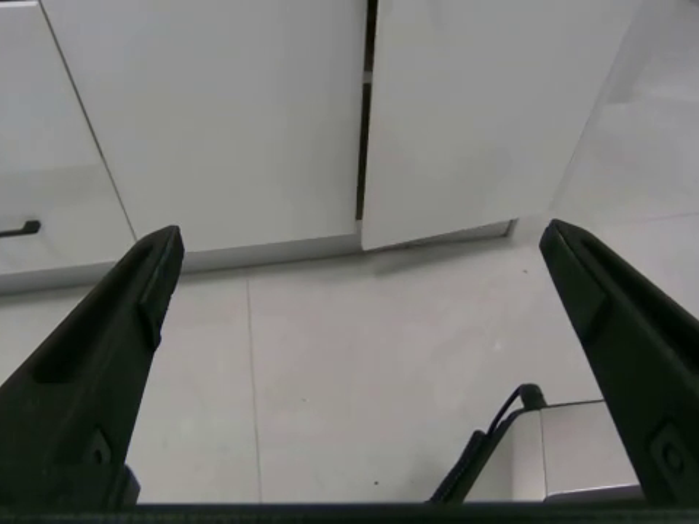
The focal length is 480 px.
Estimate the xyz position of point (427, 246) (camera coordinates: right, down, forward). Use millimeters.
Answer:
(165, -31, 1020)

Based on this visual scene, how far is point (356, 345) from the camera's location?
852mm

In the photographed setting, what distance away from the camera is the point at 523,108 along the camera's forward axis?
0.75 meters

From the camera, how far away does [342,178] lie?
79.5 centimetres

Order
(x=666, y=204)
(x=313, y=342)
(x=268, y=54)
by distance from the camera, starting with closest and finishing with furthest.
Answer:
(x=268, y=54), (x=313, y=342), (x=666, y=204)

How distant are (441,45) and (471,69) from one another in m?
0.06

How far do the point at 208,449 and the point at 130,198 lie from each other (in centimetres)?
40.8

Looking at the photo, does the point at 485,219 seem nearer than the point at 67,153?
No

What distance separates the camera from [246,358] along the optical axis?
823 mm

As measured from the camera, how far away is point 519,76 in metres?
0.71

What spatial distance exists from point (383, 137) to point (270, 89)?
18.8 cm

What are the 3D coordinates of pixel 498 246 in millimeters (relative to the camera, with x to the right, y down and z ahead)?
(317, -32, 1030)

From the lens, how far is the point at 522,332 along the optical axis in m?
0.89

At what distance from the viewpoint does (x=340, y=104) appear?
0.70 m

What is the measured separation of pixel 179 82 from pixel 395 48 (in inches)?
11.55

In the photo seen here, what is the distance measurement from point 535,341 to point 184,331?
634 millimetres

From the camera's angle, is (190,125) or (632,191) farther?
(632,191)

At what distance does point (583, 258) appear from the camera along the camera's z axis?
0.11 m

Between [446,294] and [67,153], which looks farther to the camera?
[446,294]

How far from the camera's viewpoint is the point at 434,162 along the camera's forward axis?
794 mm

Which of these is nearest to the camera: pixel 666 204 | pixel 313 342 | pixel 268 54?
pixel 268 54

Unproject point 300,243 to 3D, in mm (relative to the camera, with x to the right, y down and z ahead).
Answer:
(-95, -35, 950)

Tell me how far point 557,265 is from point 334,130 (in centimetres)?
64.0
